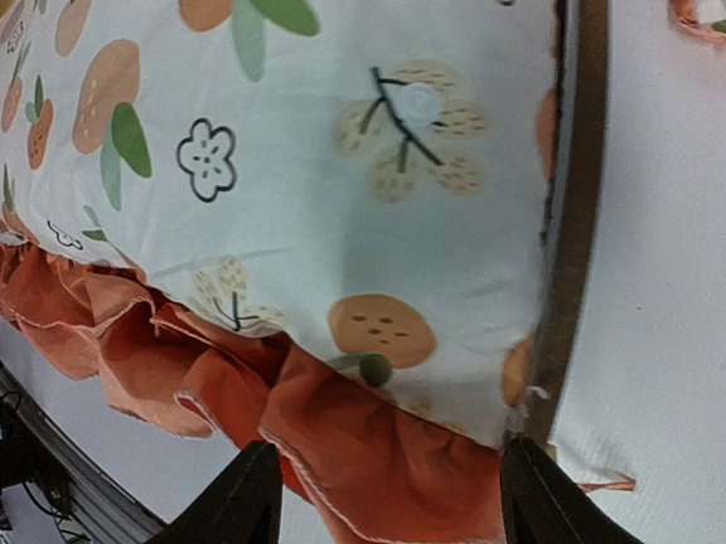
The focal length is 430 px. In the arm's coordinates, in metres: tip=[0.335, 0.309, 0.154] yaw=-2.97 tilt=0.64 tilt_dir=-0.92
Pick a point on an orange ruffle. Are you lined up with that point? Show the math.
Orange ruffle: pixel (387, 475)
Spot straight below the gripper: (441, 405)
Error right in the image ≈ -0.016 m
Error up in the image ≈ -0.025 m
Image right, in the arm's axes = (cos(yaw), sin(yaw)) = (cos(-2.97), sin(-2.97)) = (-0.985, -0.171)
Image up, in the arm's axes = (-sin(yaw), cos(yaw)) = (0.171, -0.985)
Move = error right * image right + error up * image up = -0.016 * (-0.985, -0.171) + (-0.025) * (0.171, -0.985) = (0.011, 0.027) m
New position = tip + move = (0.335, 0.309) + (0.011, 0.027) = (0.346, 0.336) m
Distance to move = sqrt(0.011^2 + 0.027^2) = 0.029 m
Lined up (within 0.02 m)? 0.029 >= 0.02, so no
